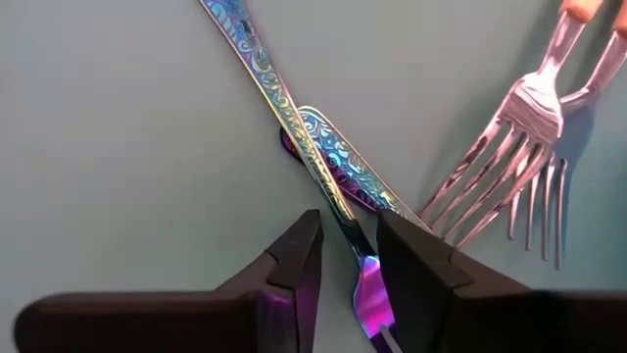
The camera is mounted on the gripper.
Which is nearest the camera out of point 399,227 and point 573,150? point 399,227
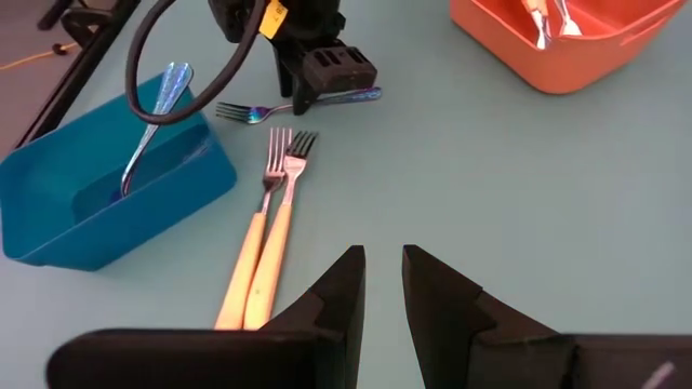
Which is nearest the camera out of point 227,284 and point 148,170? point 227,284
